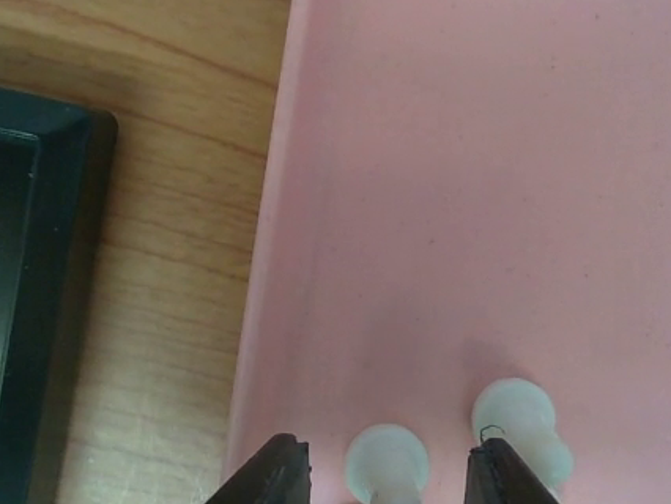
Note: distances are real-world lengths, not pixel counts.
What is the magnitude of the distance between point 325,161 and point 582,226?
49 mm

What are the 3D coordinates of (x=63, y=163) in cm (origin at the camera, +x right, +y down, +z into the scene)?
(-4.1, -1.4, 9.7)

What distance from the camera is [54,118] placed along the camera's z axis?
0.316 feet

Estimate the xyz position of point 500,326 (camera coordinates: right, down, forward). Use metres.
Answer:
(0.031, 0.014, 0.114)

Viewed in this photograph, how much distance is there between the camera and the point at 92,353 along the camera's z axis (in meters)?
0.115

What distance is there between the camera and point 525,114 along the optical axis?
11.0 centimetres

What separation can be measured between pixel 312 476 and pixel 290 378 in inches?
0.78

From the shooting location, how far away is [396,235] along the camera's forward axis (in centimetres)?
11.2

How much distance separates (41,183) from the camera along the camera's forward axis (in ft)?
0.316

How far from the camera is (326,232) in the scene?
0.111m

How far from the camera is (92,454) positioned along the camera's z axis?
118mm

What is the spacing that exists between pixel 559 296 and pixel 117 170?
0.084 meters

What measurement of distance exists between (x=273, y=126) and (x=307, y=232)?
0.020 meters

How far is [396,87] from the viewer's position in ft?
0.355

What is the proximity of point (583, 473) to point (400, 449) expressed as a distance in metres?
0.039

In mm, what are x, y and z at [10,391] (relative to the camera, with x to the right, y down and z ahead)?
(-51, 22, 100)

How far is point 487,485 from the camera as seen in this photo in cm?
7.6

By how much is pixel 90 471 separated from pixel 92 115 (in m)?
0.065
